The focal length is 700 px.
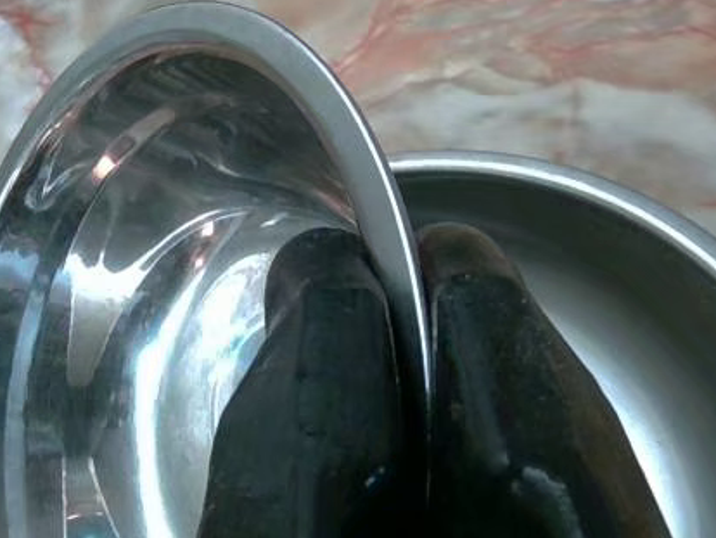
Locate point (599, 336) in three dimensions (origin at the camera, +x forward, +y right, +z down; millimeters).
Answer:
(157, 54, 15)

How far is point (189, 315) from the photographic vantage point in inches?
6.35

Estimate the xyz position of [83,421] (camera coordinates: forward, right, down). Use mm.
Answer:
(166, -67, 37)

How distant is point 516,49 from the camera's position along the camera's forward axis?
25.7 centimetres

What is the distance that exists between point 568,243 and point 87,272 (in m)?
0.11

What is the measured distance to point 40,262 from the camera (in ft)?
0.54

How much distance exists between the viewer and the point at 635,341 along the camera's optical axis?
0.15 m

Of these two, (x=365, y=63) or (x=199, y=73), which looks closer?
(x=199, y=73)

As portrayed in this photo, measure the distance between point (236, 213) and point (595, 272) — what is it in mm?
81

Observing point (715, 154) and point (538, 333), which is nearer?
point (538, 333)

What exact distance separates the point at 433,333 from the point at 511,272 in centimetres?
1.2

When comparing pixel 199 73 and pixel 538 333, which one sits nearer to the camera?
pixel 538 333

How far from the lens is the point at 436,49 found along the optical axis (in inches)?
10.87

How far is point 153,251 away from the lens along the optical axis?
16.4cm

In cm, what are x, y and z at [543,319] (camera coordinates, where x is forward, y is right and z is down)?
(7.0, 1.9, 0.5)

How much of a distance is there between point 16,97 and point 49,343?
0.30m

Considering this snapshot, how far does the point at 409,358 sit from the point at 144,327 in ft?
0.35

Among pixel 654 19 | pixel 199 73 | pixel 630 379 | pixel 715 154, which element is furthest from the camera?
pixel 654 19

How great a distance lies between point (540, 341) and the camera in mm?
66

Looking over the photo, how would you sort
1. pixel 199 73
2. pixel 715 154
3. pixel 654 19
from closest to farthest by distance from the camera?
pixel 199 73, pixel 715 154, pixel 654 19

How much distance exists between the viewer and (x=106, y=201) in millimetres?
160

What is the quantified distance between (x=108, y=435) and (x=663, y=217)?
0.13 meters

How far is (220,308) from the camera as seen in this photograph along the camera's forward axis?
0.16 metres
